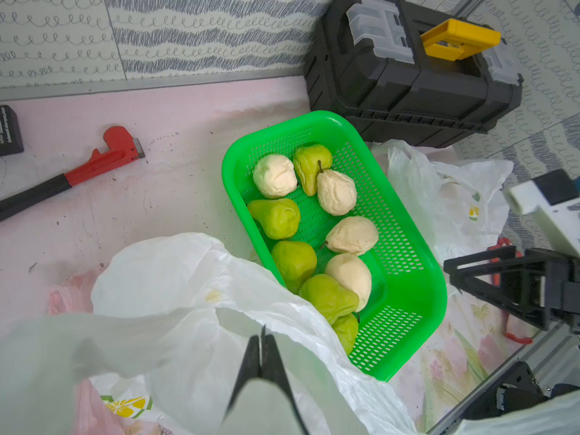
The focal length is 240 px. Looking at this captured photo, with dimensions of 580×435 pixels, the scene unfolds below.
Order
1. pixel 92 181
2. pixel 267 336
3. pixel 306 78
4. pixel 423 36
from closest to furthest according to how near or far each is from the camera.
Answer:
pixel 267 336 < pixel 92 181 < pixel 423 36 < pixel 306 78

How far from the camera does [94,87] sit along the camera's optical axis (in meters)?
0.395

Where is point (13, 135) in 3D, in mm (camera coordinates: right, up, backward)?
(-403, 111, -307)

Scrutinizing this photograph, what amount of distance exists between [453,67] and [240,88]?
40.9 centimetres

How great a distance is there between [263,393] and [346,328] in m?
0.337

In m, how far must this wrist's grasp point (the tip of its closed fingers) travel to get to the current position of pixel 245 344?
0.050

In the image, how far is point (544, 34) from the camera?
58.0 cm

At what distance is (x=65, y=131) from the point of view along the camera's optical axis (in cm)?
34.8

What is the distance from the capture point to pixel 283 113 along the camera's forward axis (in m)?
0.525

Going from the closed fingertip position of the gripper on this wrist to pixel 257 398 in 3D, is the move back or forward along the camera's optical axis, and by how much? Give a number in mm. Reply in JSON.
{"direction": "back", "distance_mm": 30}

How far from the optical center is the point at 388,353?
1.226 ft

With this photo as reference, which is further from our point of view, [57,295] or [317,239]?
[317,239]

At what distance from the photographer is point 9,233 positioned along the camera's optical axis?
0.954ft

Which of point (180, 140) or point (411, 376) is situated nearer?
point (180, 140)

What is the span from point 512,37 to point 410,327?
67.3cm

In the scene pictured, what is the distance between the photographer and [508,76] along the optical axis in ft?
1.722

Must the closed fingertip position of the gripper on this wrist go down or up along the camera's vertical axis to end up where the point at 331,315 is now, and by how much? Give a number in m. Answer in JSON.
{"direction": "down", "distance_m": 0.077}

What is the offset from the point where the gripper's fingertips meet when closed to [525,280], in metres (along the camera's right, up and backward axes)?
(0.241, -0.010, -0.177)

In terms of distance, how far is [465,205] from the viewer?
58.1 cm

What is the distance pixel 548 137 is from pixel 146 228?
2.831 feet

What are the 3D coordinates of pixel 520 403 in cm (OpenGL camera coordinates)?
(39.6, -30.2, -48.4)

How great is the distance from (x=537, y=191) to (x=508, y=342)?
0.451m

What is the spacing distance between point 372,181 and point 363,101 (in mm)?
130

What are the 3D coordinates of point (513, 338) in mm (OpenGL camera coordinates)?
(469, -239, -585)

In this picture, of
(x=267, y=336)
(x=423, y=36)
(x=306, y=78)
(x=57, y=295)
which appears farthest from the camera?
(x=306, y=78)

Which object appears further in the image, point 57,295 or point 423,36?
point 423,36

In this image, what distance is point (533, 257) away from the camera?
270mm
